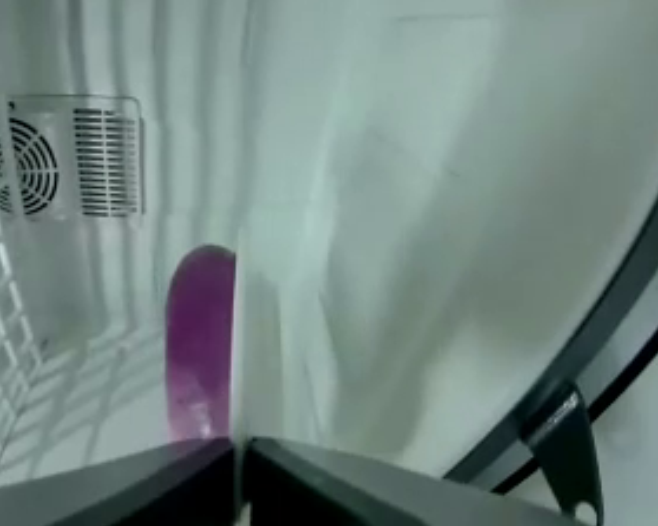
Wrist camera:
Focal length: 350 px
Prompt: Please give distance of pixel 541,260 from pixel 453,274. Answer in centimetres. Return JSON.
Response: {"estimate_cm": 4.0}

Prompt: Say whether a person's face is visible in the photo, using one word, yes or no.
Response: no

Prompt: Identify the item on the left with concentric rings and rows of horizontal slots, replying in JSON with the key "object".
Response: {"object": "vent grille"}

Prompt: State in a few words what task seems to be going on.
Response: Gripping a thin, pale object

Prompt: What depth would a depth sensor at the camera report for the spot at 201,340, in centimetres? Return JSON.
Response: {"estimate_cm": 14.0}

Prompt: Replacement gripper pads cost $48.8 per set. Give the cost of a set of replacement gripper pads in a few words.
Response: $48.8 per set

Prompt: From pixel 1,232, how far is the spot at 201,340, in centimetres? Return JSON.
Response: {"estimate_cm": 19.6}

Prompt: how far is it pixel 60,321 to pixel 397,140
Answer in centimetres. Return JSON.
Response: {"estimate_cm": 34.0}

